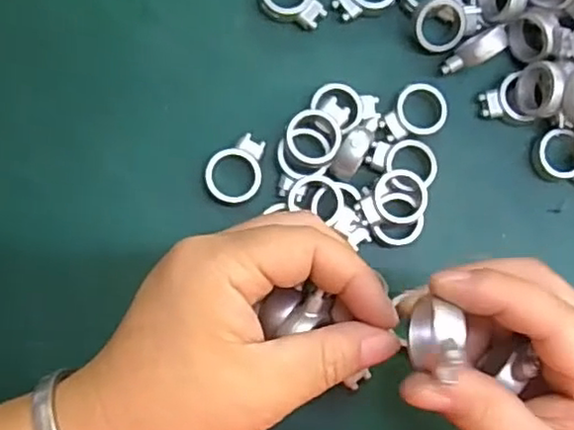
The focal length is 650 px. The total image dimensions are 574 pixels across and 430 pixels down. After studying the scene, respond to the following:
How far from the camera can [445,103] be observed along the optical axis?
1.044 ft

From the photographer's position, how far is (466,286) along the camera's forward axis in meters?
0.209

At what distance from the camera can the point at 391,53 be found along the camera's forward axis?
327 mm

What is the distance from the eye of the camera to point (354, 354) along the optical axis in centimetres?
22.3

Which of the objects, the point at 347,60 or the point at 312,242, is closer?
the point at 312,242

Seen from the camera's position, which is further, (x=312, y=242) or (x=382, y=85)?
(x=382, y=85)

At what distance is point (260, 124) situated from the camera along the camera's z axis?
31.5cm

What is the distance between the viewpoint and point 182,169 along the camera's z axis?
1.020 ft

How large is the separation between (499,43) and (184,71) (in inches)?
5.97

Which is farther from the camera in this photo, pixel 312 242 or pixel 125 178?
pixel 125 178

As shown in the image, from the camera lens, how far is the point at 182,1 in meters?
0.325

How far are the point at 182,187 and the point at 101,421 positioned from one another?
13.1 cm

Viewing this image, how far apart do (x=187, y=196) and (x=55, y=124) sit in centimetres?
7.0

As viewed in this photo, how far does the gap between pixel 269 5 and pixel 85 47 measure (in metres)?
0.090

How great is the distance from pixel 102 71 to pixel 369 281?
176 mm

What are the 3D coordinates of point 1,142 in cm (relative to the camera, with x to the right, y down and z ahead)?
(-13.1, -3.3, 31.4)

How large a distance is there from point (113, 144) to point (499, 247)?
0.195 metres

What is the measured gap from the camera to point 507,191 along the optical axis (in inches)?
12.95

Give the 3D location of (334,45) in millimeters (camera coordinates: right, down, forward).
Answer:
(24, -84, 326)

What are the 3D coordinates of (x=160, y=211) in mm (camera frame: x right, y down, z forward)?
(-58, -2, 307)

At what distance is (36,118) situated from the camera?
31.5 centimetres
